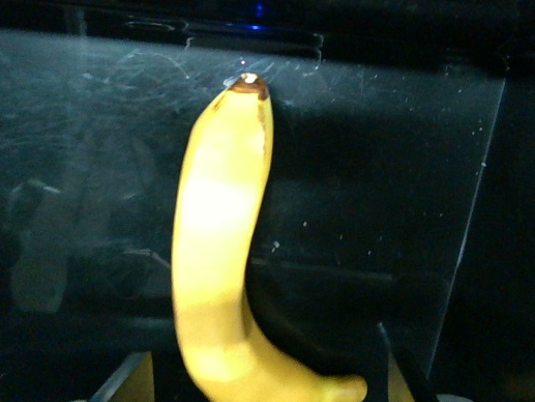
> distance from fingertips to the curved yellow banana @ 251,381 (centimetres)? Roughly is fine. Write numbers in words.
four centimetres
